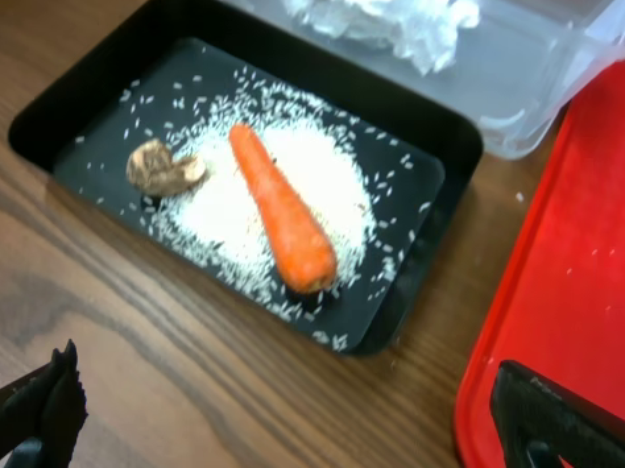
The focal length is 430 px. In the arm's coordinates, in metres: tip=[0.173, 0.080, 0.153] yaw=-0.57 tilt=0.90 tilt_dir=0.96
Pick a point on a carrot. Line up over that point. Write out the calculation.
Carrot: pixel (303, 251)
Where the gripper would land: (270, 415)
Error right in the image ≈ 0.016 m
Error up in the image ≈ 0.088 m
Image right, in the arm's axes = (cos(yaw), sin(yaw)) = (cos(-0.57), sin(-0.57)) = (0.842, -0.540)
Image up, in the arm's axes = (-sin(yaw), cos(yaw)) = (0.540, 0.842)
Move = error right * image right + error up * image up = 0.016 * (0.842, -0.540) + 0.088 * (0.540, 0.842) = (0.061, 0.065) m
Goal = tip + move = (0.173, 0.080) + (0.061, 0.065) = (0.234, 0.145) m
Length of the move = sqrt(0.061^2 + 0.065^2) = 0.089 m
Lined up before the move (within 0.02 m)? 0.089 >= 0.02, so no
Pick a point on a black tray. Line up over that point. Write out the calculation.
Black tray: pixel (186, 38)
Where the gripper would land: (270, 415)
Error right in the image ≈ -0.080 m
Error up in the image ≈ 0.294 m
Image right, in the arm's axes = (cos(yaw), sin(yaw)) = (cos(-0.57), sin(-0.57)) = (0.842, -0.540)
Image up, in the arm's axes = (-sin(yaw), cos(yaw)) = (0.540, 0.842)
Move = error right * image right + error up * image up = -0.080 * (0.842, -0.540) + 0.294 * (0.540, 0.842) = (0.091, 0.291) m
Goal = tip + move = (0.173, 0.080) + (0.091, 0.291) = (0.264, 0.371) m
Length of the move = sqrt(0.091^2 + 0.291^2) = 0.305 m
Lined up before the move (within 0.02 m)? 0.305 >= 0.02, so no
